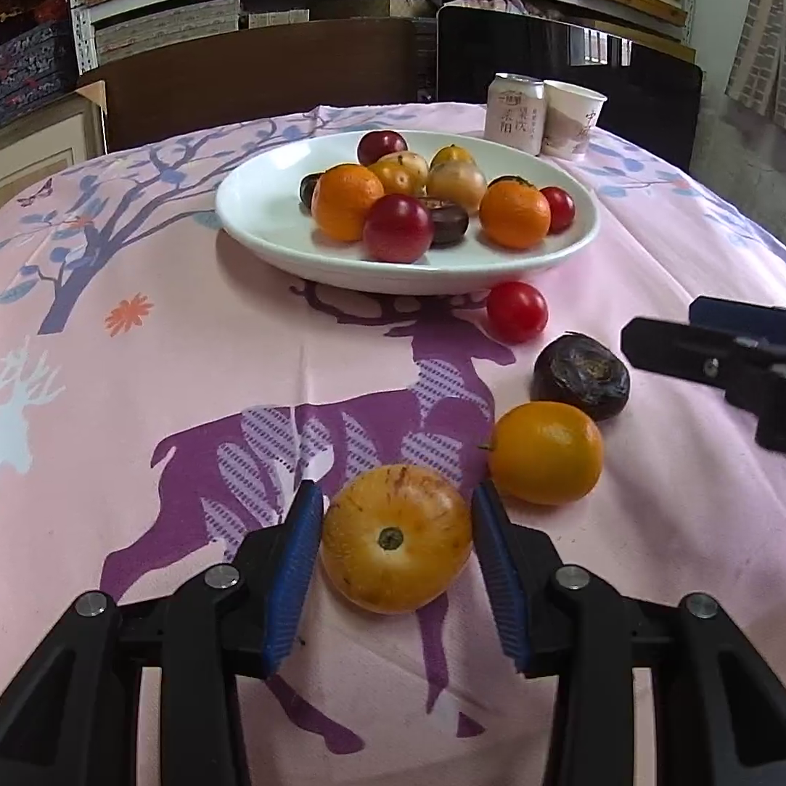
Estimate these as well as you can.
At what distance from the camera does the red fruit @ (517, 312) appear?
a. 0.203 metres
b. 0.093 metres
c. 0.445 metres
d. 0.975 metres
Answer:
a
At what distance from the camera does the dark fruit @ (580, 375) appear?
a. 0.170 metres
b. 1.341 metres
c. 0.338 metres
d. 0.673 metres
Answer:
a
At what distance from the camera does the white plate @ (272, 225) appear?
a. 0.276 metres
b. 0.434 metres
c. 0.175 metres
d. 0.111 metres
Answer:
a
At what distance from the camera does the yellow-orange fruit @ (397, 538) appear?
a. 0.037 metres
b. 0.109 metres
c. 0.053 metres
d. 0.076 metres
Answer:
b
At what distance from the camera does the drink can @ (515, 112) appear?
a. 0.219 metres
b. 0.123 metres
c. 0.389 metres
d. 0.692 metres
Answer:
c
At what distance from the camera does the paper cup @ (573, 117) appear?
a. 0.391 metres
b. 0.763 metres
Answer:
a
